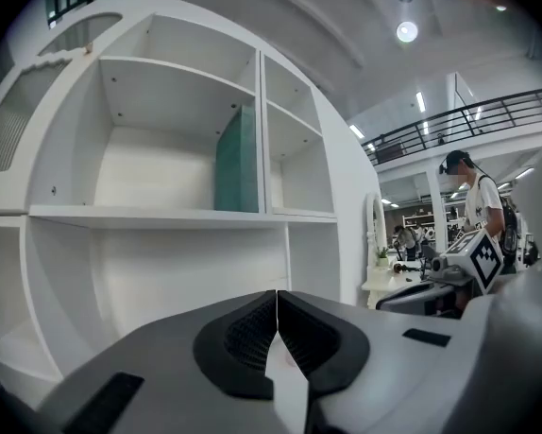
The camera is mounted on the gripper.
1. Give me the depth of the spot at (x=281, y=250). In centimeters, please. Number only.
63.7
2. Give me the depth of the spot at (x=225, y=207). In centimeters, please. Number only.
33.8
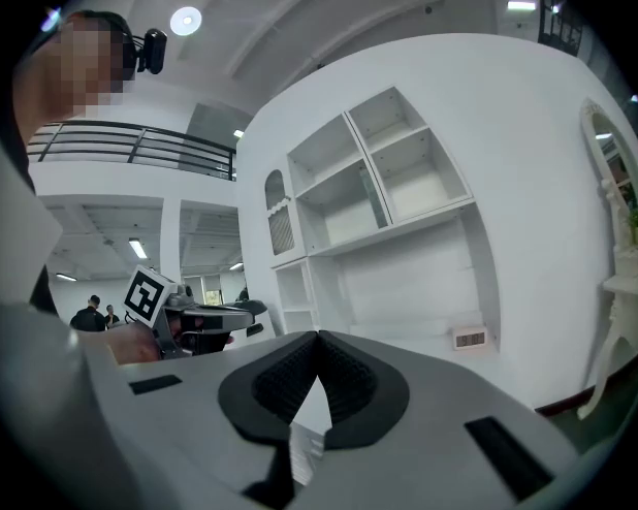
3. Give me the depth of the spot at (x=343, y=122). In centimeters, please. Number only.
67.2
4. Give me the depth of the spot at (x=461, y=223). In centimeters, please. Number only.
55.2
